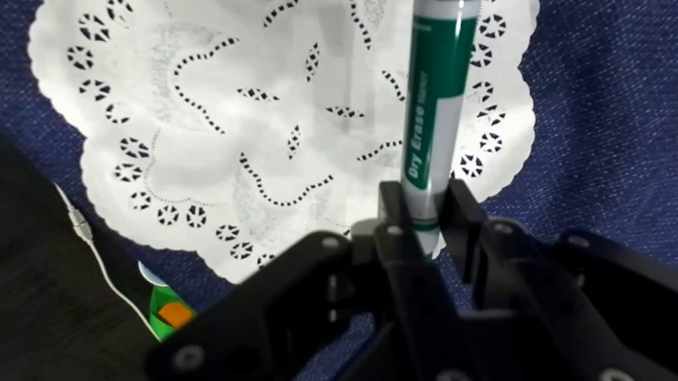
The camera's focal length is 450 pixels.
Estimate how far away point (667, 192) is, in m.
0.28
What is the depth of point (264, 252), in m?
0.27
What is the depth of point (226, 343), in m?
0.09
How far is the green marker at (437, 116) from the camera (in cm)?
13.3
